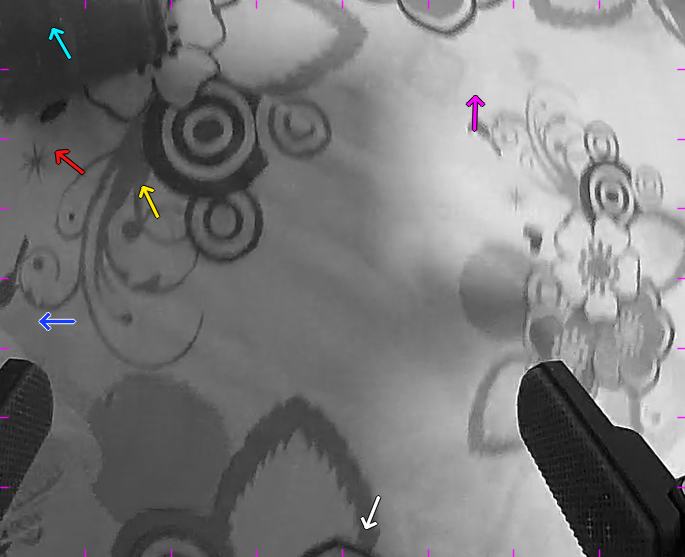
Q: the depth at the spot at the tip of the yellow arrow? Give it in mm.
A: The spot at the tip of the yellow arrow sits about 223 millimeters away.
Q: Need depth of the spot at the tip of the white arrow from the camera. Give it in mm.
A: Depth: 206 millimeters.
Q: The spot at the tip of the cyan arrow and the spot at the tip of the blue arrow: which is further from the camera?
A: The spot at the tip of the blue arrow, it's more distant.
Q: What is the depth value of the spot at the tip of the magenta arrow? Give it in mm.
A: 235 millimeters from the camera.
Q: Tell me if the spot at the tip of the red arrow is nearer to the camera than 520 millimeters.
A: Yes.
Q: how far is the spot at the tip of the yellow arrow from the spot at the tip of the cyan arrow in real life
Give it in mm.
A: Roughly 74 millimeters in a straight line.
